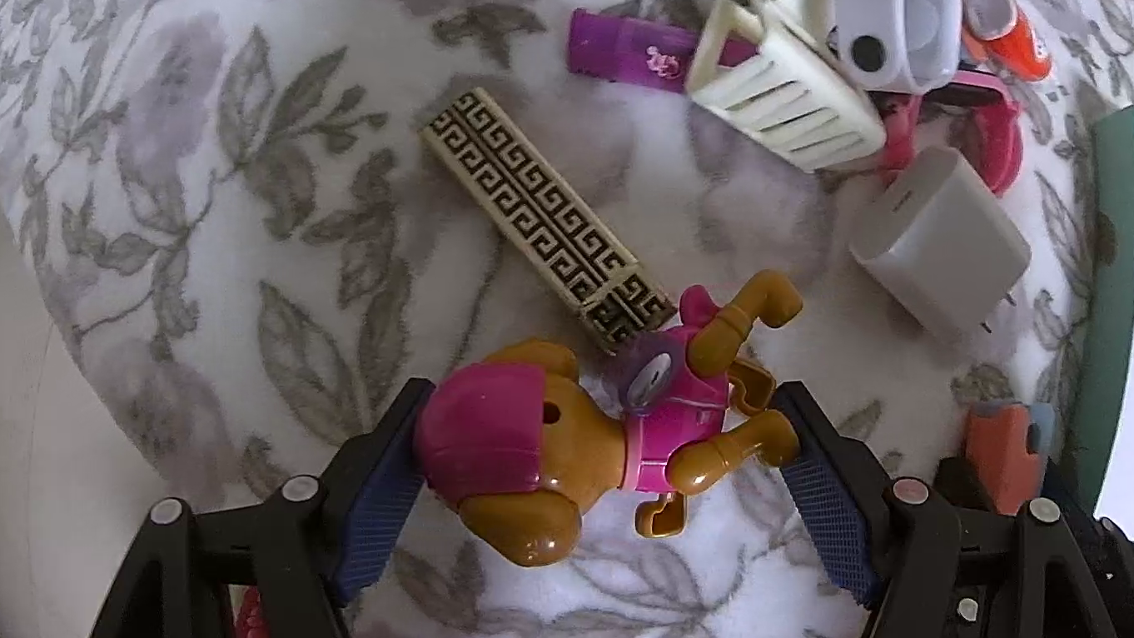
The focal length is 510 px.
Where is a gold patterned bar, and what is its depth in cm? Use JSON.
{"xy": [486, 151], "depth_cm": 12.7}
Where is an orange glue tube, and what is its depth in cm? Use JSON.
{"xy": [995, 19], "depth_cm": 12.2}
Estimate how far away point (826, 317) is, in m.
0.138
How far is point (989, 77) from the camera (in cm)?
13.4
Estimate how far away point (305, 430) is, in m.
0.126
